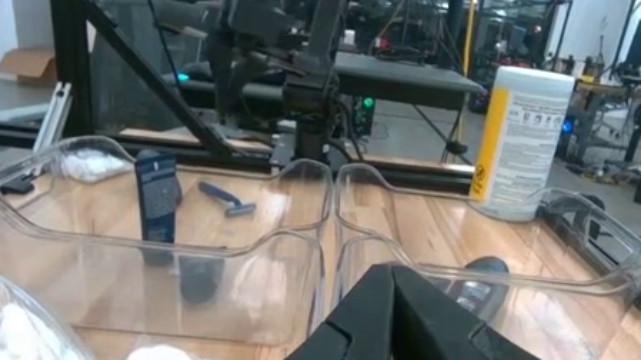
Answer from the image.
point <566, 5> depth value	175 inches
point <526, 16> z-depth	176 inches
measured depth of point <528, 273>	20 inches
foreground pick, point <94, 245> vs point <26, 33>	point <94, 245>
point <380, 219> depth (from camera)	24 inches
